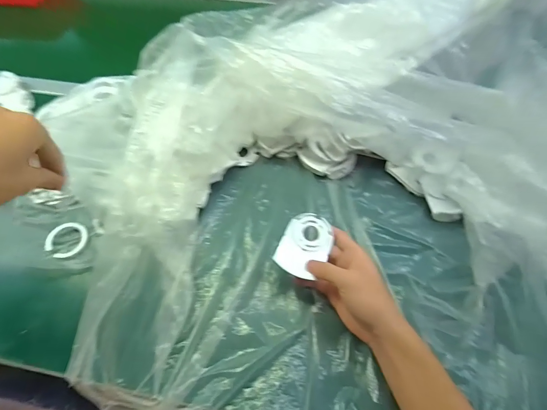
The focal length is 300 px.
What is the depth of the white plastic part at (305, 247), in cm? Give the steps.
Endpoints: (319, 216), (292, 275)
Physical size ≈ 8.0 cm
Size in the image = √((319 − 292)² + (275 − 216)²) = 65 px
Depth = focal length × physical size / size in the image = 300 × 8.0 / 65 = 36.9 cm
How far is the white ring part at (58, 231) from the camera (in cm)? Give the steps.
Endpoints: (44, 240), (88, 240)
Physical size ≈ 6.0 cm
Size in the image = 88 − 44 = 44 px
Depth = focal length × physical size / size in the image = 300 × 6.0 / 44 = 40.9 cm
